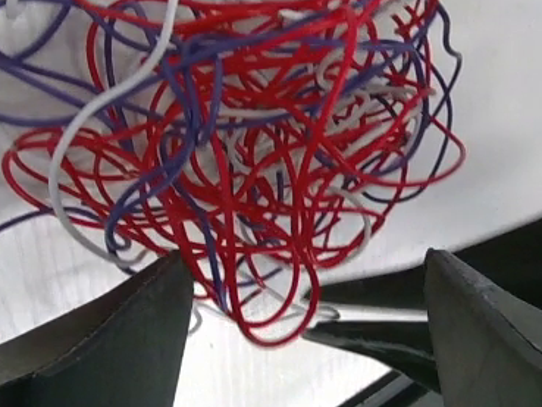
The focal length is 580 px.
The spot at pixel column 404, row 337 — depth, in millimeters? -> Around 185 mm.
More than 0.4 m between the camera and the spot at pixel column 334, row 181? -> nope
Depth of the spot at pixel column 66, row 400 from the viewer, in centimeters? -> Maybe 8 cm.
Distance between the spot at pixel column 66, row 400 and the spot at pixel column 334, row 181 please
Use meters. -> Close to 0.11 m.
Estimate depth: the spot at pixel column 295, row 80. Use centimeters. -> Maybe 15 cm.
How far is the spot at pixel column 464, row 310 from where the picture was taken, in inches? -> It's 4 in away.
